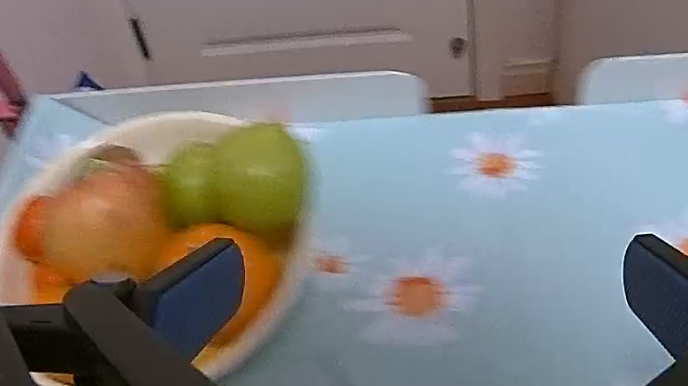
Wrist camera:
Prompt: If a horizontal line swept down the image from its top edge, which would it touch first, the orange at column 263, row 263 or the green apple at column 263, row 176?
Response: The green apple

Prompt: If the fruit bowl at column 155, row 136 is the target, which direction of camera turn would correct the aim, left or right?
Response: Left

